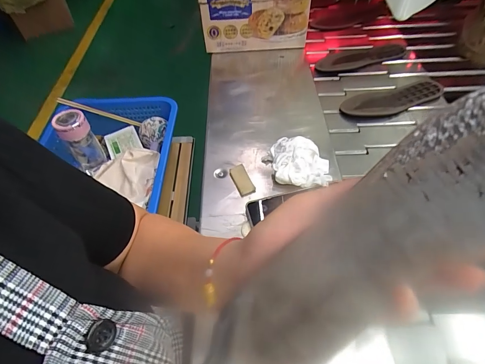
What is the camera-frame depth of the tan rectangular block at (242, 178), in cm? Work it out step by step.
Opposite edges: (234, 166), (249, 194)
True size parallel to the image plane: about 5.7 cm
Size in the image = sqrt((249 - 234)^2 + (194 - 166)^2) = 32 px
Focal length: about 300 px
Depth = focal length * true size / size in the image = 300 * 5.7 / 32 = 53.4 cm
